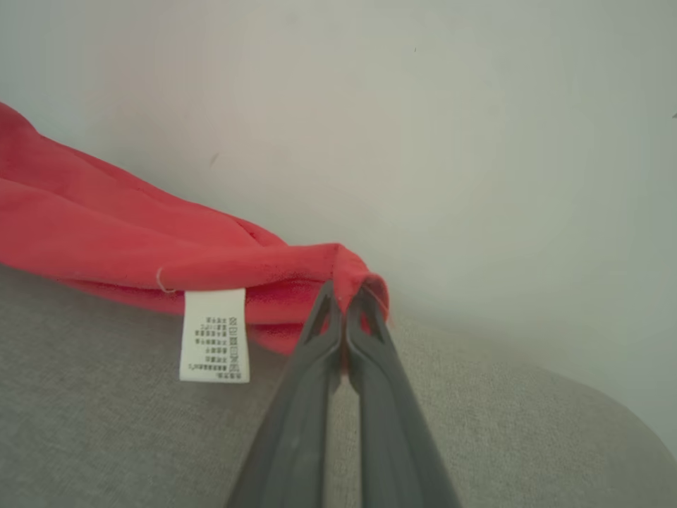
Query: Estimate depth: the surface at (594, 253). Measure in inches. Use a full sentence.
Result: The range from the camera to the surface at (594, 253) is 13.3 inches.
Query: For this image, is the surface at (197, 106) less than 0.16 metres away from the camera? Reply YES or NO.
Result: NO.
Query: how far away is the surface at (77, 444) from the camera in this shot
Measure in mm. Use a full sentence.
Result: Seen from the camera, the surface at (77, 444) lies at a depth of 133 millimetres.
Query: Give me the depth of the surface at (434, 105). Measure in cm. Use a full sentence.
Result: The distance from the camera to the surface at (434, 105) is 30.8 centimetres.
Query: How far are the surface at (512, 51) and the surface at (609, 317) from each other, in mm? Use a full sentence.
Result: The actual distance between the surface at (512, 51) and the surface at (609, 317) is close to 302 millimetres.
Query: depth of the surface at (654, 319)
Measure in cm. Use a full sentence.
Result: The depth of the surface at (654, 319) is 35.7 centimetres.
